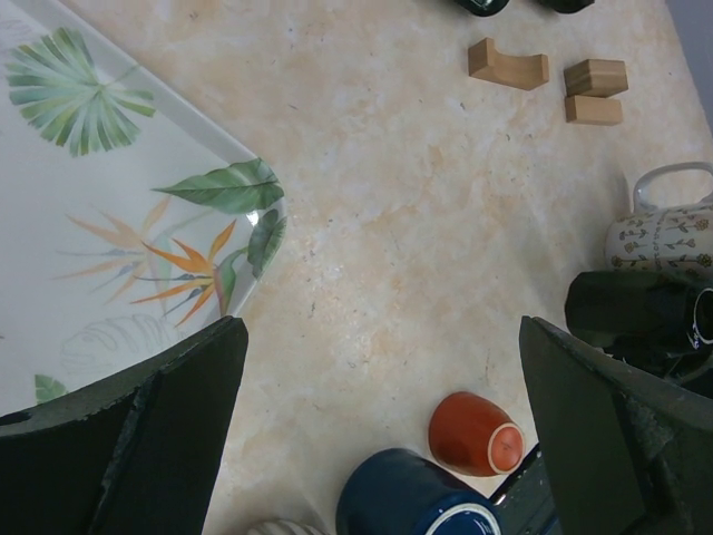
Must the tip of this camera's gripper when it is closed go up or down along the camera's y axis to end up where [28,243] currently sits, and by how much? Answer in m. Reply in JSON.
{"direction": "up", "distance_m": 0.032}

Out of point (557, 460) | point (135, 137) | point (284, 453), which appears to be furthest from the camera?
point (284, 453)

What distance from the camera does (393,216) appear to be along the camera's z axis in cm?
38.1

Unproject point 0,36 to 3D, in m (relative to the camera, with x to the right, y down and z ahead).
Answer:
(-0.191, -0.124, 0.267)

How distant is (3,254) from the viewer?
26.3cm

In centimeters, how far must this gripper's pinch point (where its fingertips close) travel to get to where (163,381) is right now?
7.0

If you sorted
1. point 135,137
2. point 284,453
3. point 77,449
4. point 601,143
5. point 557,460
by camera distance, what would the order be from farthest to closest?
point 601,143 > point 284,453 > point 135,137 > point 557,460 > point 77,449

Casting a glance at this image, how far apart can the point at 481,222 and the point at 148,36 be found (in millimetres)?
287

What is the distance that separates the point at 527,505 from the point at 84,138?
1.482 feet

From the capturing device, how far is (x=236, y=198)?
1.055 feet

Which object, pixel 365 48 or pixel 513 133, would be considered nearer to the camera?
pixel 365 48

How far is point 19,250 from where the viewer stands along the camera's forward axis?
0.266 meters

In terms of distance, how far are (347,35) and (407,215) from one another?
0.479 ft

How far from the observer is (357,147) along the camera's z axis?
369 millimetres

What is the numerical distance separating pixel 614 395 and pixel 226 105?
0.304 m

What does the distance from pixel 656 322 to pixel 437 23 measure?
0.316 metres

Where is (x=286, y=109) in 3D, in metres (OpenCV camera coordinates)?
(-0.049, -0.112, 0.345)

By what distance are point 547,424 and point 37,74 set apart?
0.310 m

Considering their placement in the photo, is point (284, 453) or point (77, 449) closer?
point (77, 449)

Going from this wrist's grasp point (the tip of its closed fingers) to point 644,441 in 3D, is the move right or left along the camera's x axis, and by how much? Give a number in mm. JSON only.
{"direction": "right", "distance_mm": 40}

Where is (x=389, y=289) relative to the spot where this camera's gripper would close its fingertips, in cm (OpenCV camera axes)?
(1.8, -0.2, 22.7)

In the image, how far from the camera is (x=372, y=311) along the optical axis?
1.210ft

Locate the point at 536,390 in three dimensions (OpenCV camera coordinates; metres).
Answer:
(0.050, 0.034, 0.131)

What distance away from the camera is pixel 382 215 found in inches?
14.80

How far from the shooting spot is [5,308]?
26.2cm

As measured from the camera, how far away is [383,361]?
0.371m

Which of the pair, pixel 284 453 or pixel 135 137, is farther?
pixel 284 453
